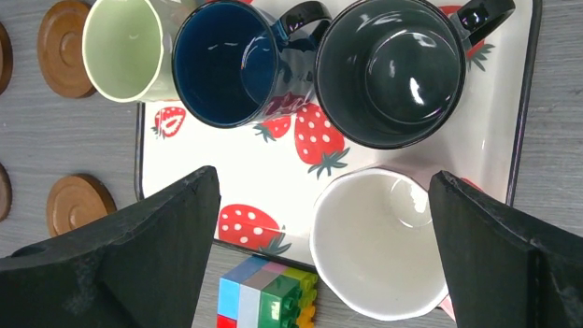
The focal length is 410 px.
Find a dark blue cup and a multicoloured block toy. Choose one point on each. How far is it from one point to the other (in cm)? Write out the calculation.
Dark blue cup: at (244, 55), depth ≈ 34.1 cm
Multicoloured block toy: at (265, 291), depth ≈ 31.2 cm
Offset in the image plane ≈ 18.9 cm
Depth offset = 34.1 - 31.2 = 2.9 cm
Total distance = √(offset in the image plane² + depth offset²) = √(18.9² + 2.9²) = 19.1 cm
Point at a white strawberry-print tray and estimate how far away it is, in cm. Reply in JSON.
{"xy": [277, 160], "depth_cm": 36.7}
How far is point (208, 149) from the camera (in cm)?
39.5
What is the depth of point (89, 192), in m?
0.453
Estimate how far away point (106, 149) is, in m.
0.453
